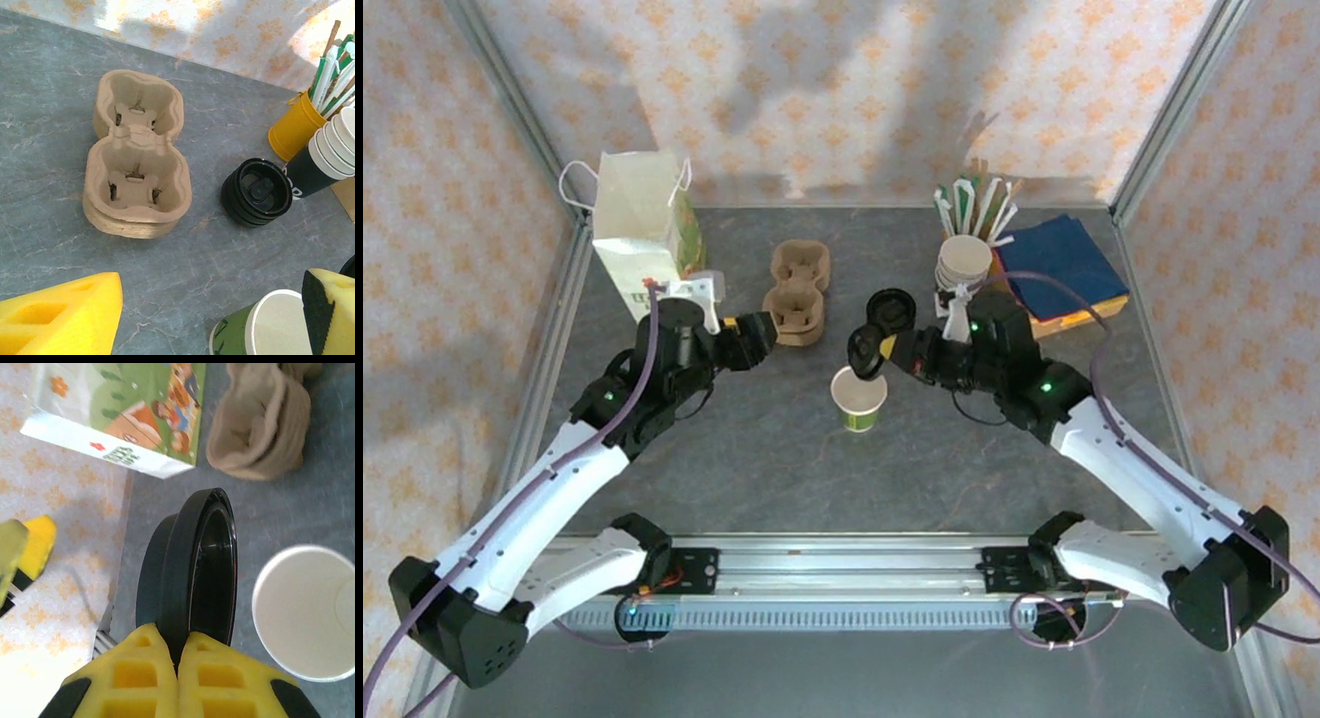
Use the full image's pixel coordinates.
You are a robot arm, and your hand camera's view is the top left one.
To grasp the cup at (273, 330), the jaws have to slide right.
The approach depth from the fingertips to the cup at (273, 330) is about 116 mm.
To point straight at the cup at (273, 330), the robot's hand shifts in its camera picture down.
